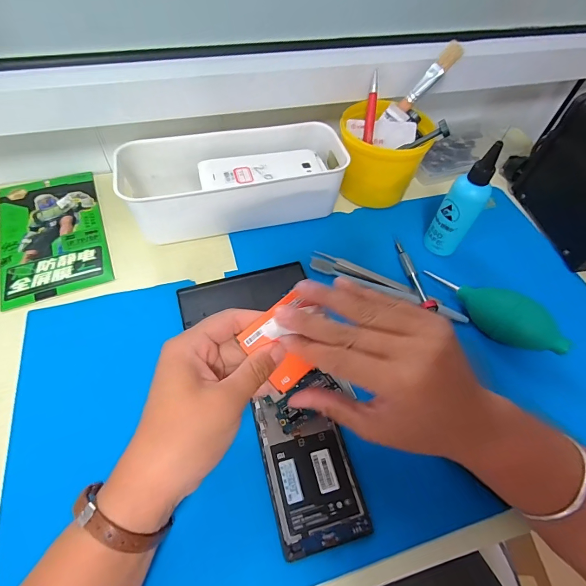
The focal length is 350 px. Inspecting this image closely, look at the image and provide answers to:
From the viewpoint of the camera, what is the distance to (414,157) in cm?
40.1

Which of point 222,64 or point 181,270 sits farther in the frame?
point 222,64

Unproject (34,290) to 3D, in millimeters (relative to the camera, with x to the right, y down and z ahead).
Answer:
(-266, -3, 365)

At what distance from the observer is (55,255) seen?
15.39 inches

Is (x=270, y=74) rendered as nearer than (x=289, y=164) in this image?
No

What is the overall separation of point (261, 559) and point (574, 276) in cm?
45.1

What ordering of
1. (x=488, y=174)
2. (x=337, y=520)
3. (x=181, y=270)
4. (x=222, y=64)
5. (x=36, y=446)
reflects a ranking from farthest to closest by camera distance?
(x=222, y=64) → (x=181, y=270) → (x=488, y=174) → (x=36, y=446) → (x=337, y=520)

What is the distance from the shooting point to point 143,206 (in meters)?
0.36

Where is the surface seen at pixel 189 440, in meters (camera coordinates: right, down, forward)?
(-0.059, 0.084, 0.202)

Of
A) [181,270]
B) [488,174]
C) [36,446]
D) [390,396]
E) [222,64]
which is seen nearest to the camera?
[390,396]

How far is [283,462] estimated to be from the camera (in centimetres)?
28.7

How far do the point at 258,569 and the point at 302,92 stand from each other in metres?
0.51

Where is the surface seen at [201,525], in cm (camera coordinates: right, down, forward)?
(-6.8, 17.3, 26.4)

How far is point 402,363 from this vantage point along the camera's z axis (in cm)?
21.5

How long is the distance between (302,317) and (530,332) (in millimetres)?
245

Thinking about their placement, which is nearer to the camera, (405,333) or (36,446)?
(405,333)

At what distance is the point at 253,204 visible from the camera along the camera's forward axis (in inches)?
15.67

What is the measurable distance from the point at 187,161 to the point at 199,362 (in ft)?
1.01

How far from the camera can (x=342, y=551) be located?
10.46 inches

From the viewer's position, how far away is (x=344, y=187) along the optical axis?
45.0 cm

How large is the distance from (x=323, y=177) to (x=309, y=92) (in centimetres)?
14.2

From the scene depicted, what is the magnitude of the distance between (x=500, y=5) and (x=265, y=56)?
1.811 ft

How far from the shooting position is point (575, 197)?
0.41m
